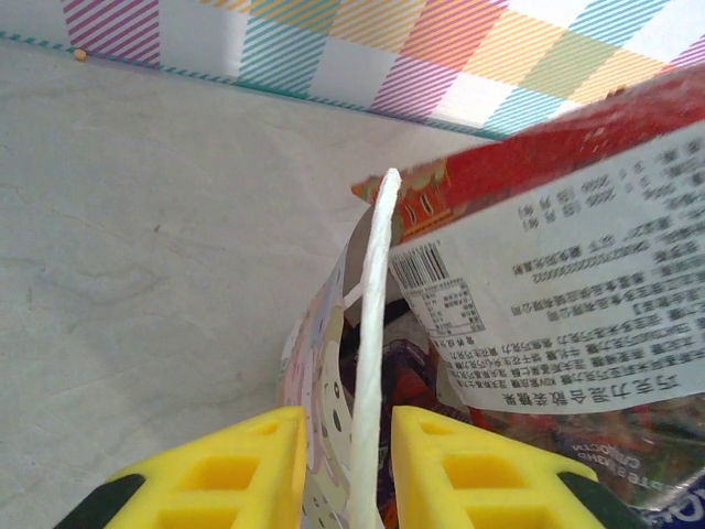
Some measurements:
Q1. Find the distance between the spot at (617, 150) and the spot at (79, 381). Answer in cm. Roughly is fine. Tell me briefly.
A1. Estimated: 38 cm.

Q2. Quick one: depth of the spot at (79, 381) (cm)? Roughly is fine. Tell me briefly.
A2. 33 cm, roughly.

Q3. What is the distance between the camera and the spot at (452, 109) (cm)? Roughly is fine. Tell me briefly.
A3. The depth is 60 cm.

